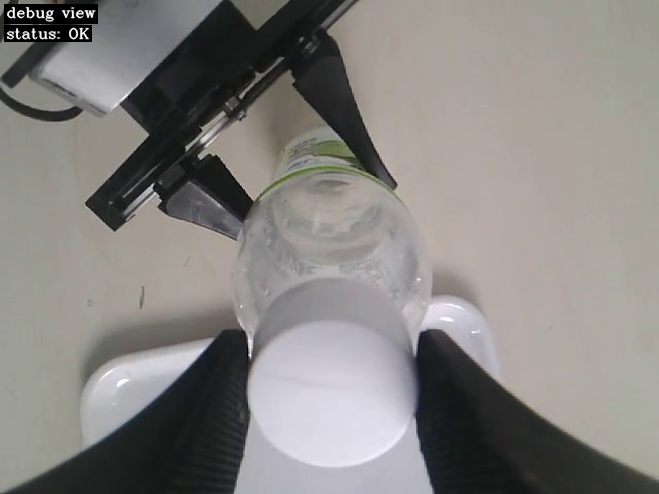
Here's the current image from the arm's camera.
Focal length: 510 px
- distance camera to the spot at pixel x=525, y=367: 34.7 cm.
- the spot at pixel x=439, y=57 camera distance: 36.7 cm.
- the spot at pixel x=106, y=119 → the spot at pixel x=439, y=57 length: 23.5 cm.
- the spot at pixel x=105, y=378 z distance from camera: 31.5 cm.
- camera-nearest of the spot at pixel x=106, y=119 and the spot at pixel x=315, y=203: The spot at pixel x=315, y=203.
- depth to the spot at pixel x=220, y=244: 33.8 cm.
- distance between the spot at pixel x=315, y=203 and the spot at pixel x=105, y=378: 22.1 cm.
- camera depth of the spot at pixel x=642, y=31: 38.6 cm.
